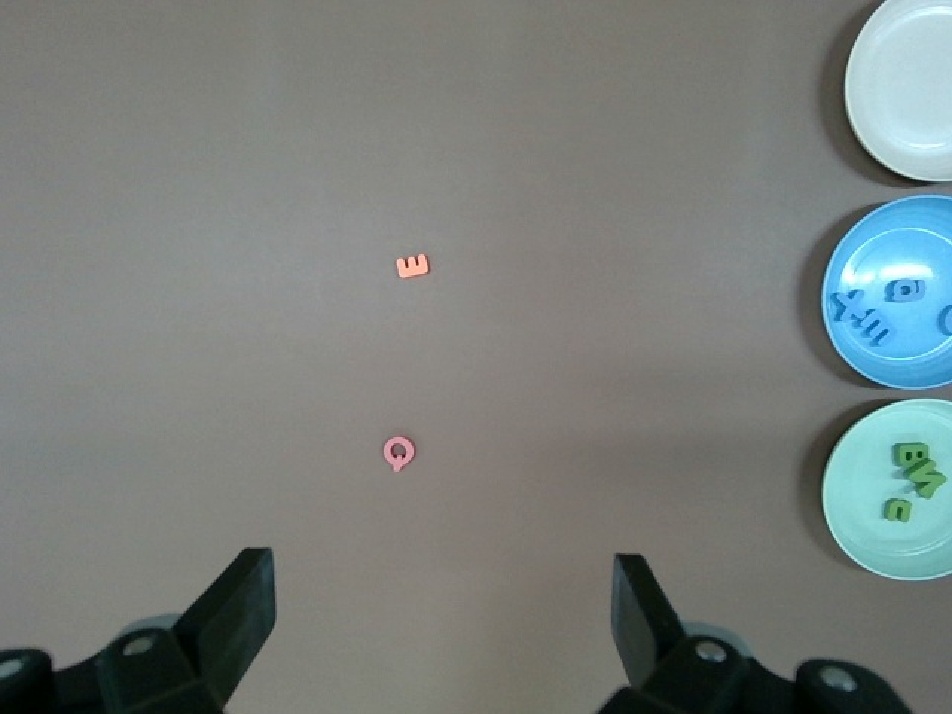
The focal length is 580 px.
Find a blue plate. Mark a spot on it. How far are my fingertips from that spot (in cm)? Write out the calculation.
Where the fingertips would meet: at (444, 581), depth ≈ 16.4 cm
Blue plate: at (887, 281), depth ≈ 60.2 cm
Forward = object depth − fingertip depth = 60.2 − 16.4 = 43.8 cm
Right of the fingertips ≈ 43.9 cm
Down from the fingertips ≈ -14.8 cm
Straight-line distance = √(forward² + right² + down²) = √(43.8² + 43.9² + (-14.8)²) = 63.8 cm
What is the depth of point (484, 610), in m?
0.66
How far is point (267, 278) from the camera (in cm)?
62.9
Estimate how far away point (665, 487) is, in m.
0.64
